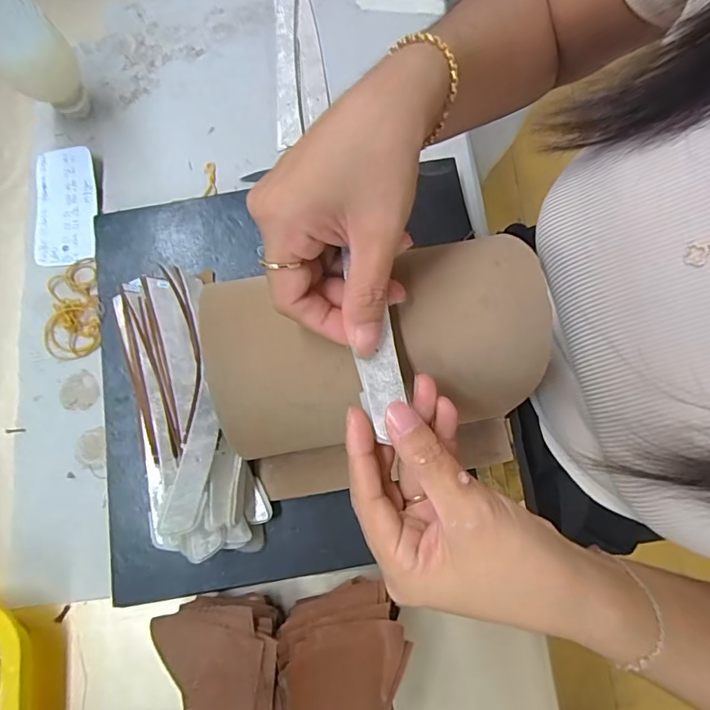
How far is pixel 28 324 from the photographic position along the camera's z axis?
1.311ft

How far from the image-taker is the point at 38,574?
359 millimetres

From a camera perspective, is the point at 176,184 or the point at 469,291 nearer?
the point at 469,291

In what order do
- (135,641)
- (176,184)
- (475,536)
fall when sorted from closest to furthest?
1. (475,536)
2. (135,641)
3. (176,184)

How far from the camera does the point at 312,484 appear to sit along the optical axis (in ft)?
1.137

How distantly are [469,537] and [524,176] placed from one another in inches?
47.63

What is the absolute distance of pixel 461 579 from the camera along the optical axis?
204 mm

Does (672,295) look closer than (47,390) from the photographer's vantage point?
Yes

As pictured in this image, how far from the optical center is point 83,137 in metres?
0.436

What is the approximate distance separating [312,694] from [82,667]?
0.600ft

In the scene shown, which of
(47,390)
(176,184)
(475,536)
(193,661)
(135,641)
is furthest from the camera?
(176,184)

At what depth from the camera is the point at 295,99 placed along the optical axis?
0.445 m

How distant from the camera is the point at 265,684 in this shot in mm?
288

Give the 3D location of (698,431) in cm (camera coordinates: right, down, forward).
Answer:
(14.2, 3.2, 20.2)

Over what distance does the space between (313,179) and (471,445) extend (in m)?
0.231

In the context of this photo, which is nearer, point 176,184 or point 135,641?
point 135,641

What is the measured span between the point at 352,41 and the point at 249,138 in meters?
0.146

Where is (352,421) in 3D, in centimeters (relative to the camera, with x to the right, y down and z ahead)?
(-0.1, 3.1, 22.5)

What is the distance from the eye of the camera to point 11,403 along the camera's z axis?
0.384 meters

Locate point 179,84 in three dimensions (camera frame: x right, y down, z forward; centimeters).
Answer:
(-16.3, -25.0, 45.1)

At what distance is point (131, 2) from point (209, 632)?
552 millimetres

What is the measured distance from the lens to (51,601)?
354 millimetres

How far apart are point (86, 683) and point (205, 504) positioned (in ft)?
0.562
